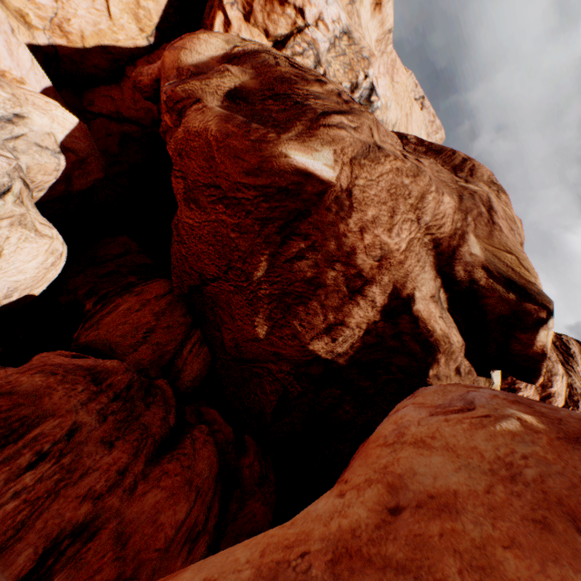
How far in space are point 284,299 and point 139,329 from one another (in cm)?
803

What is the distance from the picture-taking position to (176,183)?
11.2m

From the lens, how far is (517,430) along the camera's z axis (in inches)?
213

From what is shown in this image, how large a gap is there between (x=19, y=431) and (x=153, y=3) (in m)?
28.5

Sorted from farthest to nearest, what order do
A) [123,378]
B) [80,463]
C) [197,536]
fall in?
[123,378] > [197,536] > [80,463]

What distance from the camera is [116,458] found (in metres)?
6.34

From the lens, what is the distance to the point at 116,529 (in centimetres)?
569

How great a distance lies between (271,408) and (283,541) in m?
7.91

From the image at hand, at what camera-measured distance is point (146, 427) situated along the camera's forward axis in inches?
289

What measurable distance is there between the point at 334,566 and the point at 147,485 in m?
4.87

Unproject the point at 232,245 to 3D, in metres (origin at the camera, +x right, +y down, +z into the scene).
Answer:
(-1.97, -1.54, 9.95)

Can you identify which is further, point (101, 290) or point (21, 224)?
point (101, 290)

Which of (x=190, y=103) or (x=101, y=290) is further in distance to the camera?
(x=101, y=290)

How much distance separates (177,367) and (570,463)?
537 inches

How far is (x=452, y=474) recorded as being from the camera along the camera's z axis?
4.70m

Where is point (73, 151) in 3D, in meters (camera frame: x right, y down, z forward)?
(-7.91, -5.07, 10.56)

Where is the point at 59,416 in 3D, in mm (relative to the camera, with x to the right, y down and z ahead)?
(-4856, 2643, 6105)

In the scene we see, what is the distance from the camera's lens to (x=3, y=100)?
864 centimetres

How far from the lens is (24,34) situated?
701 inches

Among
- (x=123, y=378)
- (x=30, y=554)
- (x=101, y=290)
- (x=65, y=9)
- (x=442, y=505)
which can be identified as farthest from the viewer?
(x=65, y=9)

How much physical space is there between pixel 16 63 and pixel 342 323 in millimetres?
16788

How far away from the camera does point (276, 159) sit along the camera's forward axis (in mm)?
8500
